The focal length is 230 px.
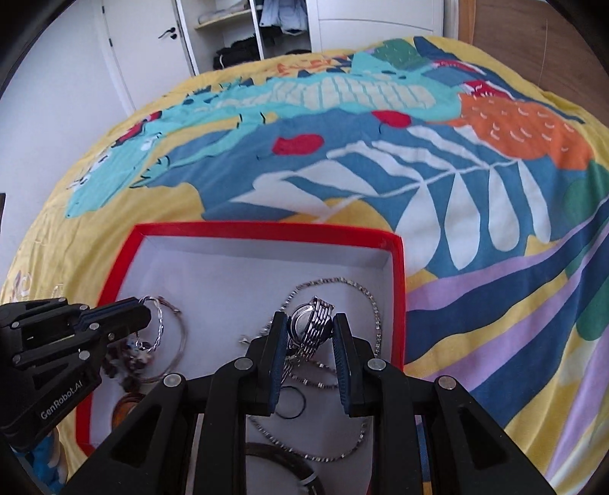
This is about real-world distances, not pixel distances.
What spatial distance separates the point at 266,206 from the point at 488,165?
243 millimetres

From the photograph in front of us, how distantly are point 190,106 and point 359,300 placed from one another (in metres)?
0.602

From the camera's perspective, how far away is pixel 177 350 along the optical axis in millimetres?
136

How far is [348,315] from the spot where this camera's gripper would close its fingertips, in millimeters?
24

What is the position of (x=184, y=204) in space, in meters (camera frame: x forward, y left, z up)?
(0.210, 0.127, 0.056)

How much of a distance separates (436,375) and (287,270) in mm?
114

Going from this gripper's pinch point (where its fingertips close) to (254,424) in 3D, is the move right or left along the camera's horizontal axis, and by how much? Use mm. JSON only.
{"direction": "left", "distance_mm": 33}

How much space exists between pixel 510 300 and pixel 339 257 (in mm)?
125

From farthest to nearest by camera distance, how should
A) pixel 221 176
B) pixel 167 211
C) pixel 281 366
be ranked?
pixel 221 176 > pixel 167 211 > pixel 281 366

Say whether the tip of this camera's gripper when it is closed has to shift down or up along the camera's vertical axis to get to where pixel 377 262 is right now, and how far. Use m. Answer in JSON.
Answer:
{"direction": "up", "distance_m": 0.035}

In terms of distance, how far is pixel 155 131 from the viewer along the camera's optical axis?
1.288 ft

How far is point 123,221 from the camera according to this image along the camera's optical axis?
8.74 inches

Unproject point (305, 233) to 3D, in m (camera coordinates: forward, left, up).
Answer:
(0.136, 0.003, 0.015)

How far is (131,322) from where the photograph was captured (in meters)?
0.113

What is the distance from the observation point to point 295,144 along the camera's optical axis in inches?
9.83

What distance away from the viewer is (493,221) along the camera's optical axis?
0.503 ft

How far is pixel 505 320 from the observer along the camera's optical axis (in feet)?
0.353

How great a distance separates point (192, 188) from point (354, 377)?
0.240m

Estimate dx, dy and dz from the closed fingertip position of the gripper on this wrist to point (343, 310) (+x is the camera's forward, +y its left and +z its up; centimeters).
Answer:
(1.1, -1.9, 0.6)

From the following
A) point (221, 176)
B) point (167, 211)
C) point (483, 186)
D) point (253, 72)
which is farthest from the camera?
point (253, 72)

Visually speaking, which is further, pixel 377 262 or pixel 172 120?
pixel 172 120

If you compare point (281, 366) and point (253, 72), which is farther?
point (253, 72)

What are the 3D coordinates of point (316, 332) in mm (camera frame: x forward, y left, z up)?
(110, -3, -35)

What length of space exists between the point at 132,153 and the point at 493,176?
0.611 m

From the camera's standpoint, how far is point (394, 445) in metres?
0.042

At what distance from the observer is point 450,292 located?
129 mm

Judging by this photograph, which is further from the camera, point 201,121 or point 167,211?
point 201,121
